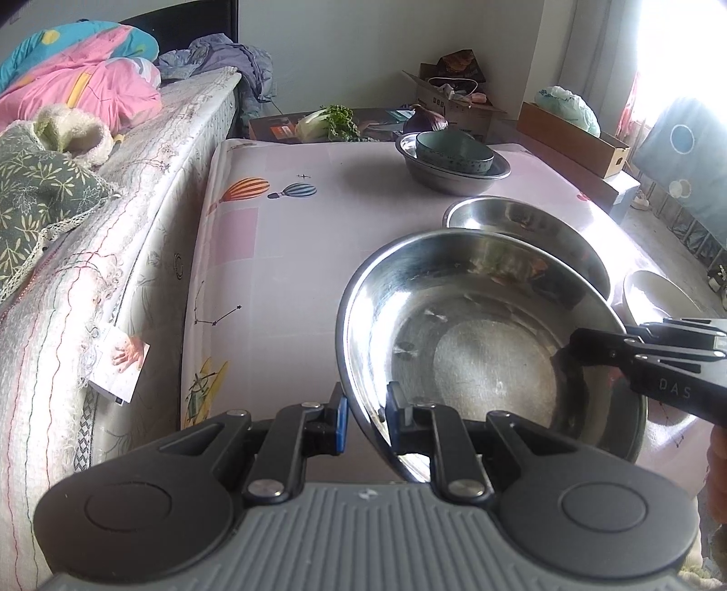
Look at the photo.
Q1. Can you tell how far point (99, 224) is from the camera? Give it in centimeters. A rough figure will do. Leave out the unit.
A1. 25

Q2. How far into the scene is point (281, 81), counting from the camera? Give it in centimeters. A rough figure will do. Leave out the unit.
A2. 152

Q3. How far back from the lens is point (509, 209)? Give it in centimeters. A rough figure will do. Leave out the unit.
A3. 37

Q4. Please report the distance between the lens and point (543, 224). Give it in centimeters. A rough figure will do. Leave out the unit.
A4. 37

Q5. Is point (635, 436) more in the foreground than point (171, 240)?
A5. Yes

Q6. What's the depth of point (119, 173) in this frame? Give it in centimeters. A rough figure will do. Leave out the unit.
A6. 34

